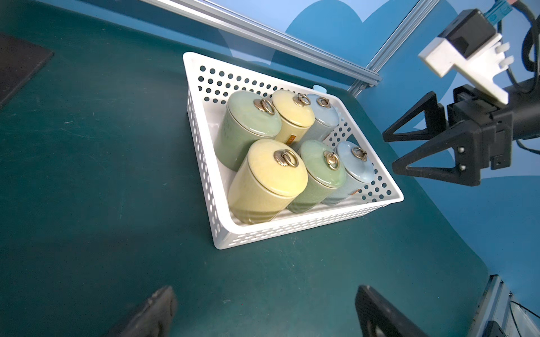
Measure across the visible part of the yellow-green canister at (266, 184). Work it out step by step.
Actual size ≈ 7.0 cm
Edges: (238, 170), (294, 199)
Size in the image = √((294 - 238)² + (199 - 170)²) = 63 px
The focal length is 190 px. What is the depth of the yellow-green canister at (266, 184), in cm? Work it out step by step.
Depth = focal length · actual size / size in the image = 190 · 7.0 / 63 = 21.1 cm
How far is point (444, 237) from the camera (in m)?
0.496
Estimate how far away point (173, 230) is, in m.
0.213
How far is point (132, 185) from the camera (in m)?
0.216
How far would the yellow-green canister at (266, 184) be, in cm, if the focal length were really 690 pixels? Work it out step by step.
Depth = focal length · actual size / size in the image = 690 · 7.0 / 63 = 76.7 cm
